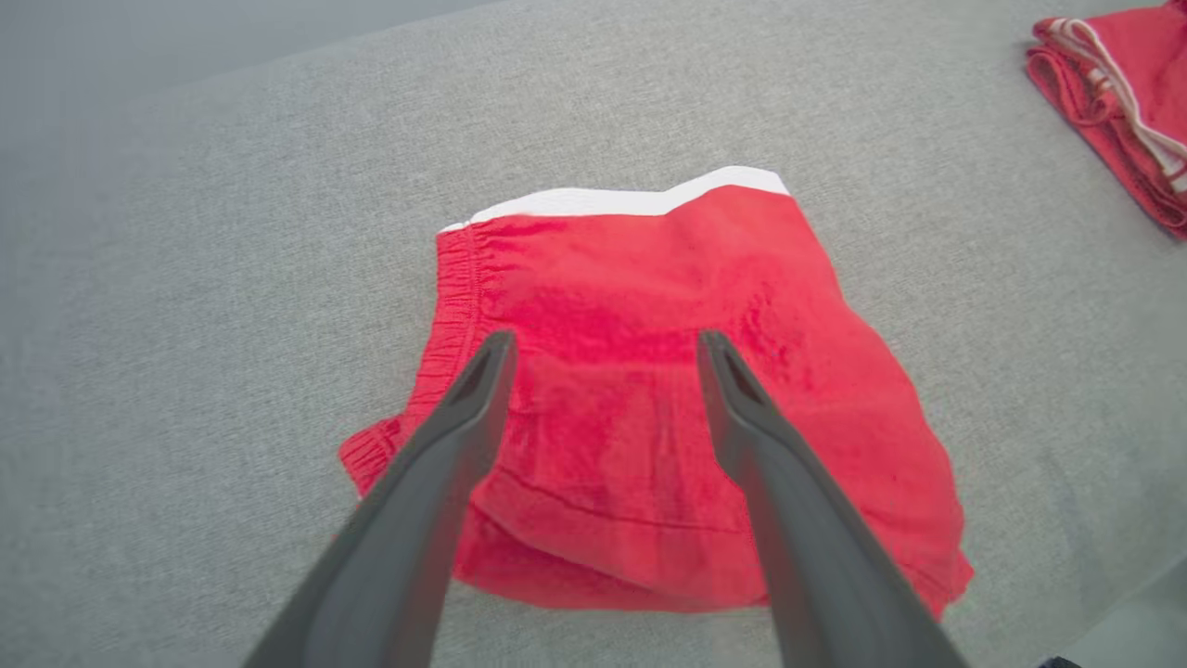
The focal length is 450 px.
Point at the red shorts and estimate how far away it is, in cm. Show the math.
Location: (650, 279)
Edge pixels: (654, 611), (664, 192)
Apparent size = √((664 - 654)² + (611 - 192)²) = 419 px
Actual size ≈ 18.1 cm
Depth = focal length × actual size / apparent size = 450 × 18.1 / 419 = 19.4 cm
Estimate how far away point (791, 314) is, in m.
0.178
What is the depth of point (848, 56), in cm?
29.5
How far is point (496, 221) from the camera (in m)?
0.210
